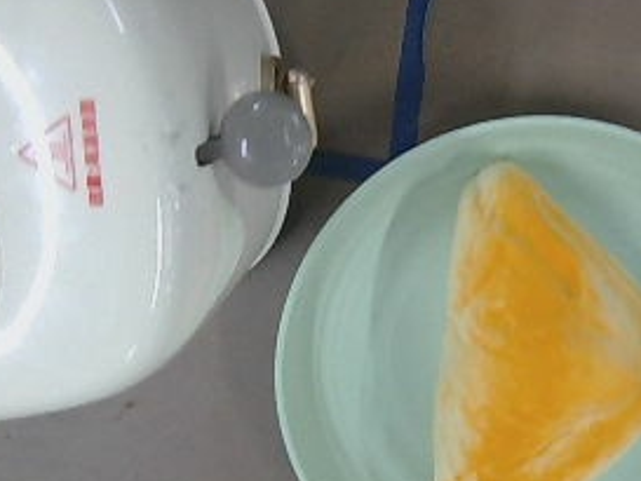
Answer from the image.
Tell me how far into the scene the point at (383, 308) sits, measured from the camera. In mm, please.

419

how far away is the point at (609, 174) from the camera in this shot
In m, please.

0.393

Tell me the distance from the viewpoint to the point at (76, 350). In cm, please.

27.8

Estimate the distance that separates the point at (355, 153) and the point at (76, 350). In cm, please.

16.6

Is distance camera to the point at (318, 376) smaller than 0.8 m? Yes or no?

yes

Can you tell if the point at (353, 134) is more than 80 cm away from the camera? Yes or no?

no

